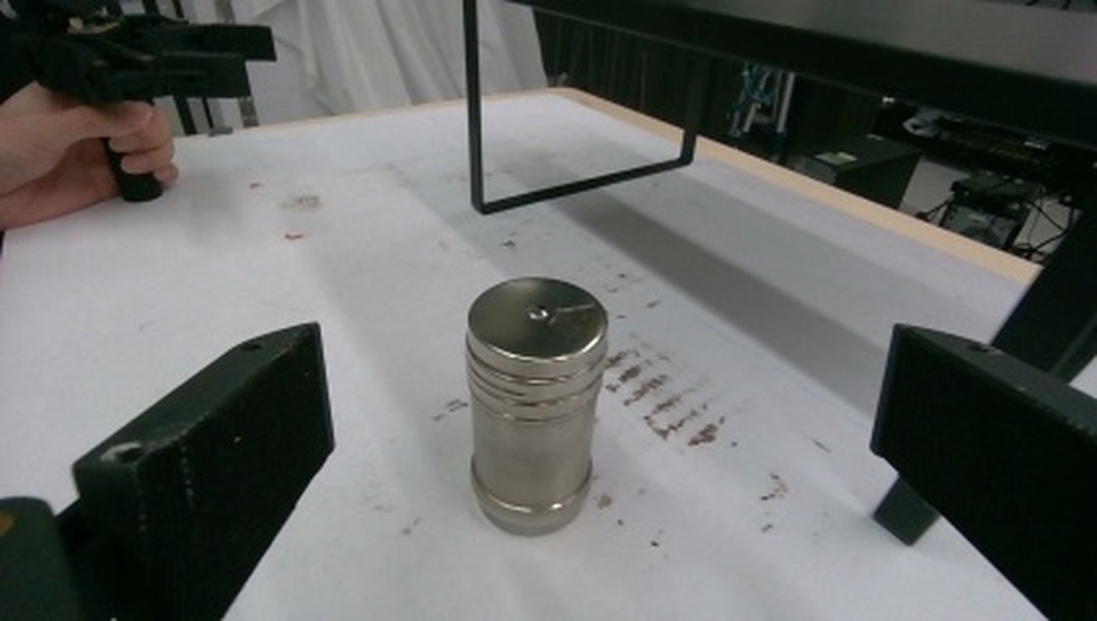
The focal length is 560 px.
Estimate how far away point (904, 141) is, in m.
2.670
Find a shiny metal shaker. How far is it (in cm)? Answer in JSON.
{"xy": [534, 355], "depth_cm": 14.6}
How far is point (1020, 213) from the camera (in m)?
1.261
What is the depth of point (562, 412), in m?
0.156
